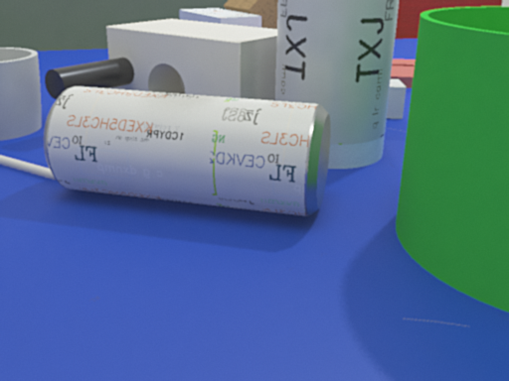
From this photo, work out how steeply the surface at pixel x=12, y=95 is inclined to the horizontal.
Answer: 87 deg
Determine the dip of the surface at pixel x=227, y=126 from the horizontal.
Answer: 45 deg
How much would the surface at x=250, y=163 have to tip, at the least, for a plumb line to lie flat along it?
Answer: 11 deg
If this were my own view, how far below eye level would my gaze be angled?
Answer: 22 deg
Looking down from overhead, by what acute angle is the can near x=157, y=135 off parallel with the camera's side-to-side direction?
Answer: 14 deg
